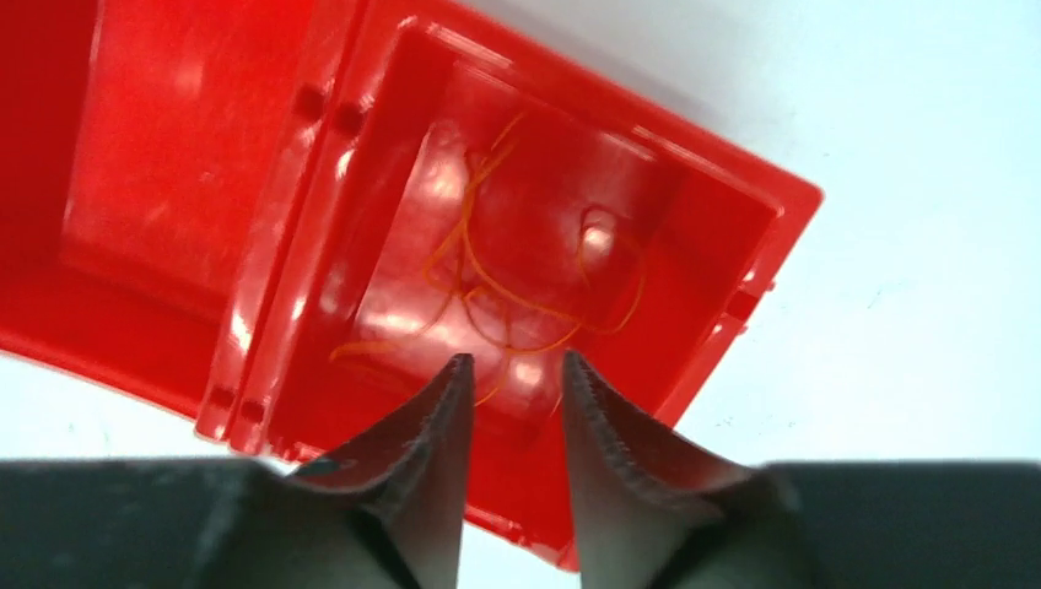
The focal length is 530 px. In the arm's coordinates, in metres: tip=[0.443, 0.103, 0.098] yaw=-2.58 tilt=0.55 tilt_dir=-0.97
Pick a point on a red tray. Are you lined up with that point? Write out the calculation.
Red tray: pixel (334, 190)
Where the gripper would land: (522, 285)
Offset right in the picture: about -0.046 m
Offset up in the picture: about 0.048 m
Picture right, in the arm's axes = (cos(yaw), sin(yaw)) = (cos(-2.58), sin(-2.58)) = (-0.846, -0.533)
Picture up, in the arm's axes = (-sin(yaw), cos(yaw)) = (0.533, -0.846)
Move = offset right * picture right + offset up * picture up = -0.046 * (-0.846, -0.533) + 0.048 * (0.533, -0.846) = (0.065, -0.016) m
Target = tip + move = (0.443, 0.103) + (0.065, -0.016) = (0.508, 0.087) m
Distance to move = sqrt(0.065^2 + (-0.016)^2) = 0.067 m
Lined up (within 0.02 m)? 0.067 >= 0.02, so no
